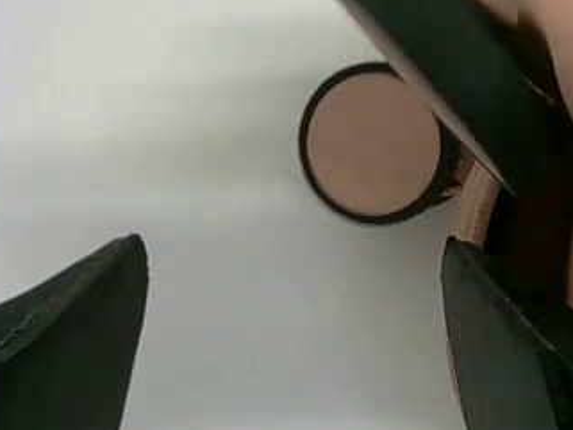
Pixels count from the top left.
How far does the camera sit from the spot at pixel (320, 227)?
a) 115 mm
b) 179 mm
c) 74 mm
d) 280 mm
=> d
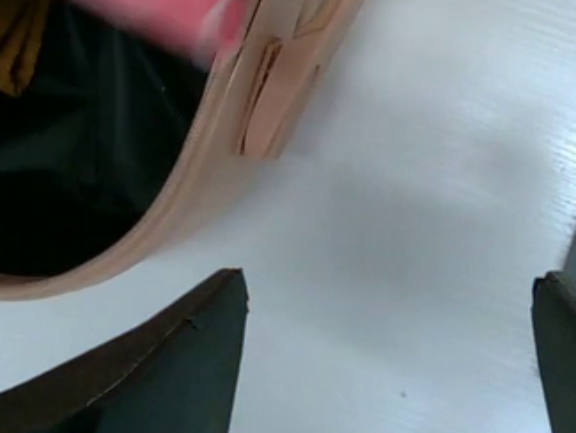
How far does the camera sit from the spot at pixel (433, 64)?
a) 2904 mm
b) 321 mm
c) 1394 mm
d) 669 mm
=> b
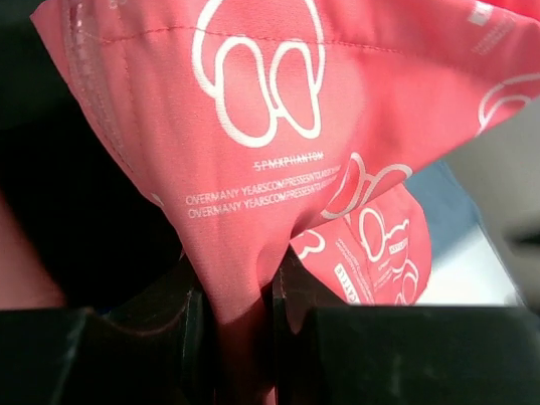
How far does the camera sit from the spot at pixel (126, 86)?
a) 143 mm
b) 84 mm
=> b
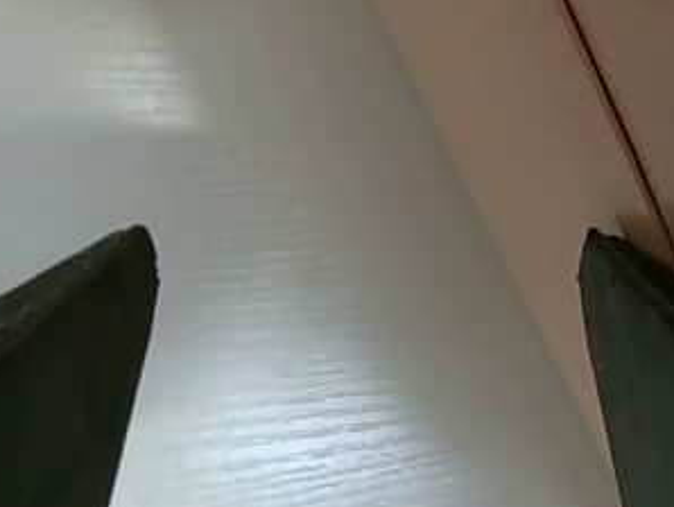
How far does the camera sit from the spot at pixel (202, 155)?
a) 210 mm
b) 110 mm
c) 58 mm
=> a
